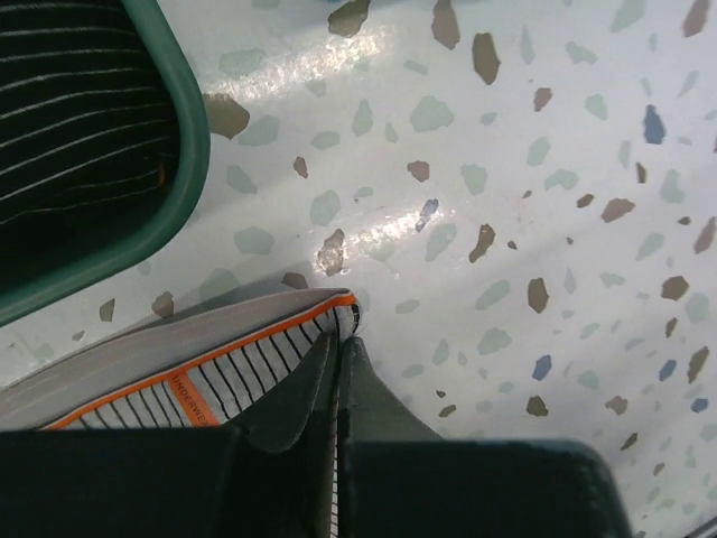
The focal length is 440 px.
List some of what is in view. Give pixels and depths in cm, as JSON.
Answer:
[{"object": "green tray", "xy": [185, 168], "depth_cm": 8.7}, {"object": "underwear", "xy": [225, 363], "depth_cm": 19.0}]

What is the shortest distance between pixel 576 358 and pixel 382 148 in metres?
0.168

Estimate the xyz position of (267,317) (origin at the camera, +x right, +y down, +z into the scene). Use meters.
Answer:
(-0.042, 0.019, 0.187)

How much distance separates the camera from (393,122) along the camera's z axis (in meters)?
0.182

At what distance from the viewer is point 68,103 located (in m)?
0.102

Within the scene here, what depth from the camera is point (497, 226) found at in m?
0.211

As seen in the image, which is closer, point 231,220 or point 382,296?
point 231,220

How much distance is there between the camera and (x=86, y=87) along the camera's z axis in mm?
104

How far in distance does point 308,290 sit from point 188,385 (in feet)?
0.216

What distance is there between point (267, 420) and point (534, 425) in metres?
0.225

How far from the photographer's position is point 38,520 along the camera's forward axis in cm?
2.9

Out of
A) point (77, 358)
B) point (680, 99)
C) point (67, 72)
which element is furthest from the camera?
point (680, 99)

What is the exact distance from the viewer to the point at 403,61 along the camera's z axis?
0.175 metres

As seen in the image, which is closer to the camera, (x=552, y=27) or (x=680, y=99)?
(x=552, y=27)

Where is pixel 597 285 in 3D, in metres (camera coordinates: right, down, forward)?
(0.128, 0.007, 0.240)

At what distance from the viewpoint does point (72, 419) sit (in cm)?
17.9

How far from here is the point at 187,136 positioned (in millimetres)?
85

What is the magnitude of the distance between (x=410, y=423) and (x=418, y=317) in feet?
0.448
